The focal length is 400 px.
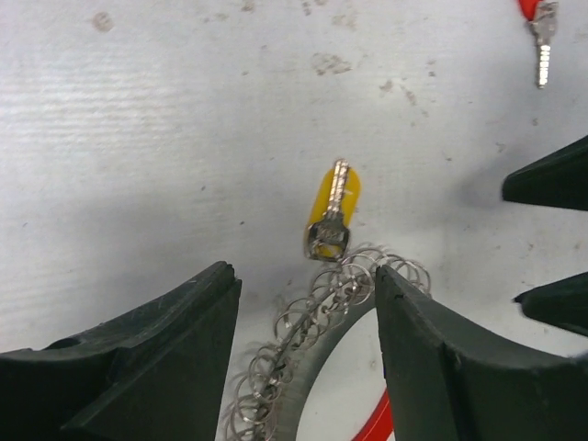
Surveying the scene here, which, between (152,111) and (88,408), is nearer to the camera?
(88,408)

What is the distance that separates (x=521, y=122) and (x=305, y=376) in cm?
21.3

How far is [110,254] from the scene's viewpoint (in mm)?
170

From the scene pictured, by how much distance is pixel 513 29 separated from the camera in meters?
0.24

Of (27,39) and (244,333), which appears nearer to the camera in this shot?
(27,39)

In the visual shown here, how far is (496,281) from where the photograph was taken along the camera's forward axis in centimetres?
26.2

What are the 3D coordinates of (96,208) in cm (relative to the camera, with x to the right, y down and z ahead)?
(-8.0, -0.5, 16.6)

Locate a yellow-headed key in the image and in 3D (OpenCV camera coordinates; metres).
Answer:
(332,209), at (0.020, -0.005, 0.208)

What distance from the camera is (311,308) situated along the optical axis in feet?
0.69

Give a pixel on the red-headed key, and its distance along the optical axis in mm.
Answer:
(540, 38), 253 mm

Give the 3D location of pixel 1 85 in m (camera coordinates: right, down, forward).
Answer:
(-0.107, -0.049, 0.151)

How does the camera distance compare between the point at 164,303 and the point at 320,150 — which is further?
the point at 320,150

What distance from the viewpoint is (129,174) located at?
17.0 cm

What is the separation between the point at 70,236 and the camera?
0.16 metres

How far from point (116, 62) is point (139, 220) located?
0.213ft

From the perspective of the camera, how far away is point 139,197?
0.565 feet

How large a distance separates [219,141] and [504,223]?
7.69 inches

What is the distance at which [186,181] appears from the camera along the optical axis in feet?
0.59

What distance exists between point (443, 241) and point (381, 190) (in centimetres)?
5.6
